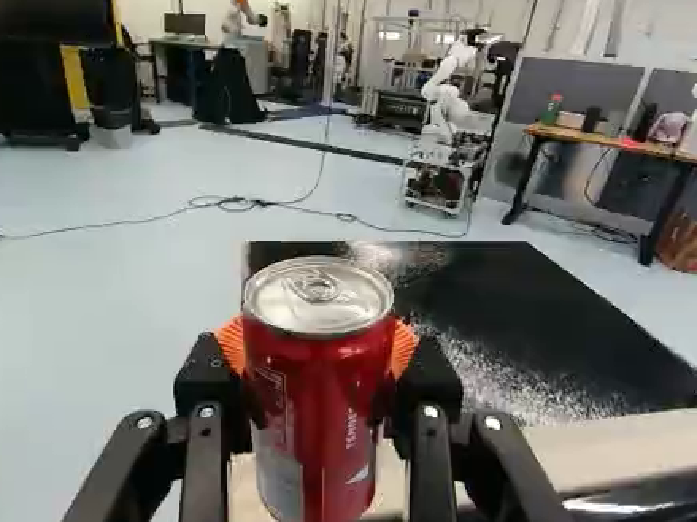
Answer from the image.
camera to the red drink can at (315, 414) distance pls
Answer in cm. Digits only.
13.9
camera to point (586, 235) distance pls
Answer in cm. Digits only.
306.6
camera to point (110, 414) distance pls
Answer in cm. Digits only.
113.3
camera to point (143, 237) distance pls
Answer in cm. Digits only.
216.1
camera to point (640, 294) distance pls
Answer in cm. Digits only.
232.5
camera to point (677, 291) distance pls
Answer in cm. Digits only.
242.0
